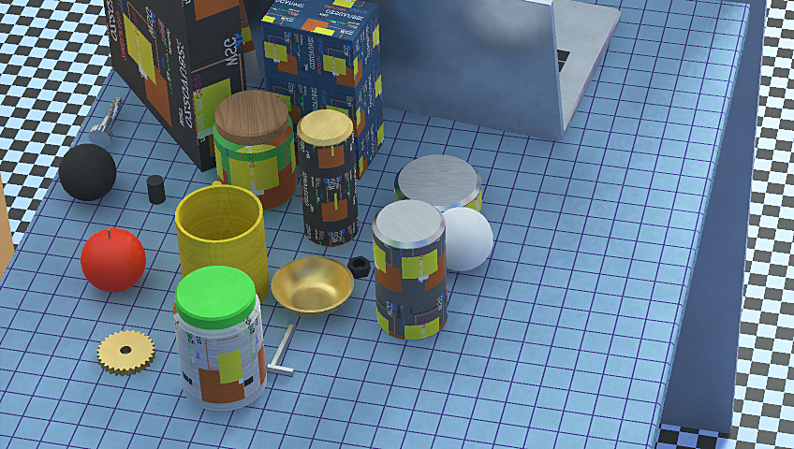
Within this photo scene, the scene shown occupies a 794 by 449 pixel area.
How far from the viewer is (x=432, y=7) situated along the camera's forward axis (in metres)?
2.384

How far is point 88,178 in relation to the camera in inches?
94.84

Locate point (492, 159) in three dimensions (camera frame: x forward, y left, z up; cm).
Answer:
(247.5, -9.5, 6.5)

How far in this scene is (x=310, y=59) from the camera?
7.803 feet

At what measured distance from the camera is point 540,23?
7.710 ft

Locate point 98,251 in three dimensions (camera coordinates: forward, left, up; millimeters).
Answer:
(2312, 278, -25)

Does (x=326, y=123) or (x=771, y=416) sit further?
(x=771, y=416)

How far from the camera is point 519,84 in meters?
2.437

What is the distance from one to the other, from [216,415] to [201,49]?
377mm

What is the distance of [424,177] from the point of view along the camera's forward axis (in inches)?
94.65

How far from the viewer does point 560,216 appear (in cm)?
240.7

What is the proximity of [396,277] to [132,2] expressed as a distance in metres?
0.446

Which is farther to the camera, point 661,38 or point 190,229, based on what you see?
point 661,38

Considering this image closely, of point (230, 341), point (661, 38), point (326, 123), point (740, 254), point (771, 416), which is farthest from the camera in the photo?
point (771, 416)

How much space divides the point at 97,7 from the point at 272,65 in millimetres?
1607

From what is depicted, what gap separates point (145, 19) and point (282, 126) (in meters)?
0.194

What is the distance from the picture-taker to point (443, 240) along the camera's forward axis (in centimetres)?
222.5
